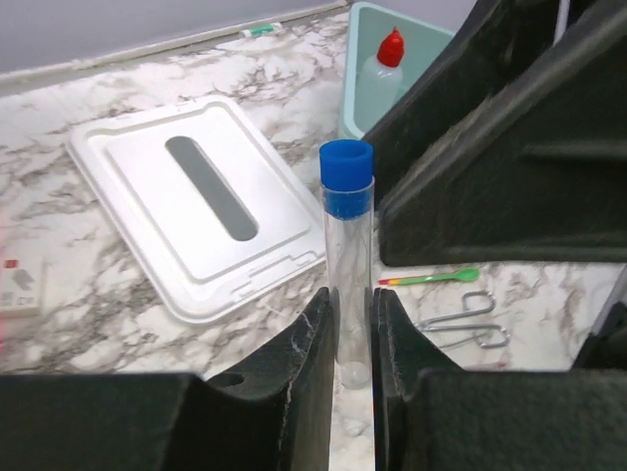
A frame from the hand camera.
[request] Would pulling the blue cap located at (x=344, y=153) toward the white lid mean dragging it to the right in the image?
[reply] no
[request] Seen by the camera, which item is not farther left, the blue cap located at (x=344, y=153) or the white lid?
[reply] the blue cap
[request] If the rule is 'grab the white lid unless it is farther from the camera than the blue cap located at (x=344, y=153)', should the white lid be grabbed?
[reply] no
